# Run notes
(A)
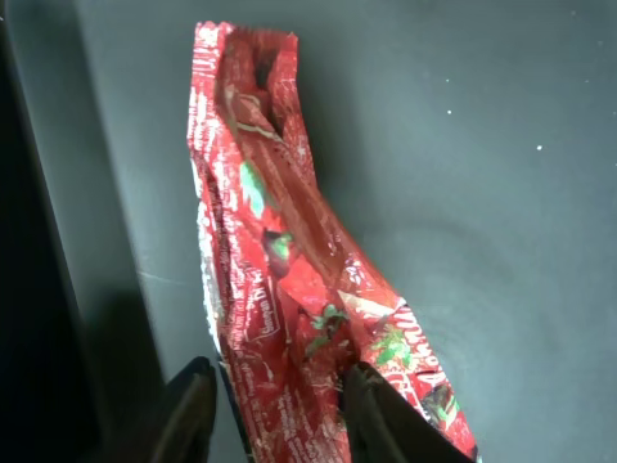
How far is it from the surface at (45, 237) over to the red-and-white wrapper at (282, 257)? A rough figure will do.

Around 6 cm, point to point.

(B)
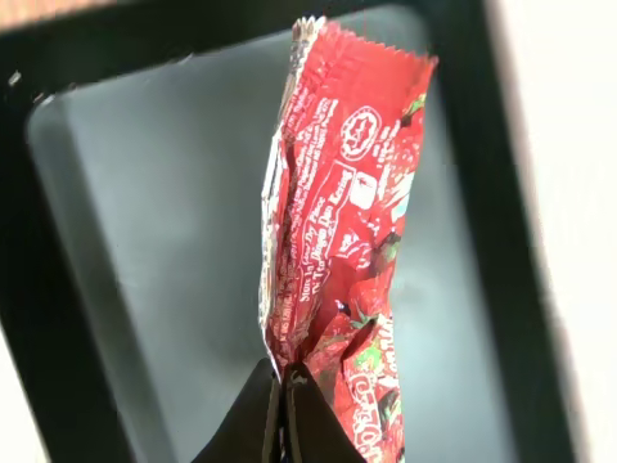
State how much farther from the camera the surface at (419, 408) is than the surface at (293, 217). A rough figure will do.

9 cm more distance.

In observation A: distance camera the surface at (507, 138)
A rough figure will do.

Maybe 12 cm.

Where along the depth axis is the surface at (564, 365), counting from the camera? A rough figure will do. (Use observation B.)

Depth: 20 cm.

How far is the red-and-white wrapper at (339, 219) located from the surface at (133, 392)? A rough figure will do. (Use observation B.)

Best guess: 13 cm.

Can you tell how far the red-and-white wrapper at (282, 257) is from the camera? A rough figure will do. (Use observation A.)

Around 8 cm.

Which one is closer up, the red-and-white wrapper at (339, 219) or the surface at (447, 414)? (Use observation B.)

That would be the red-and-white wrapper at (339, 219).

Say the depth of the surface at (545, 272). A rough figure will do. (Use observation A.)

The camera is 12 cm from the surface at (545, 272).

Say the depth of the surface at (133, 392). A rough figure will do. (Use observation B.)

It's about 18 cm away.

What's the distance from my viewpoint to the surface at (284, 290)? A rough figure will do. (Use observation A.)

Its depth is about 9 cm.

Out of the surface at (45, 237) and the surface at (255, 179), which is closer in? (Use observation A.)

Looks like the surface at (255, 179).

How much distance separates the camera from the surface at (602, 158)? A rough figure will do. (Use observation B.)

Close to 19 cm.

